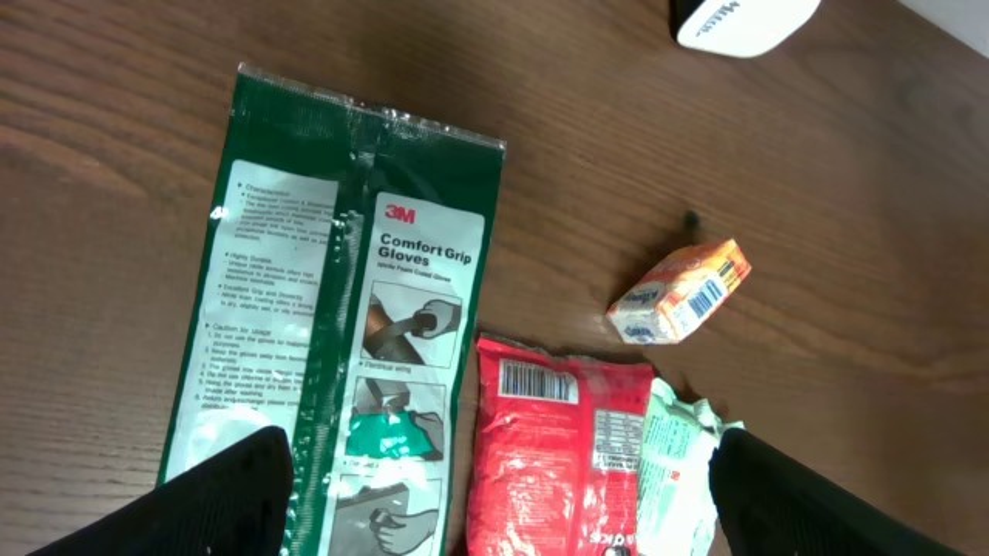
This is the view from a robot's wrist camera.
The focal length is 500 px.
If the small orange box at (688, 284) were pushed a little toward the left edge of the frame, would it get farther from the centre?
No
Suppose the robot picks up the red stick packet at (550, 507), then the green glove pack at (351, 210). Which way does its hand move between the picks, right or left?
Left
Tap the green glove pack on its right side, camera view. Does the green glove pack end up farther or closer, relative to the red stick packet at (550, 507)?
Farther
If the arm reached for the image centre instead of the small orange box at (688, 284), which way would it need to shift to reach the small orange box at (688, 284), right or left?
Right
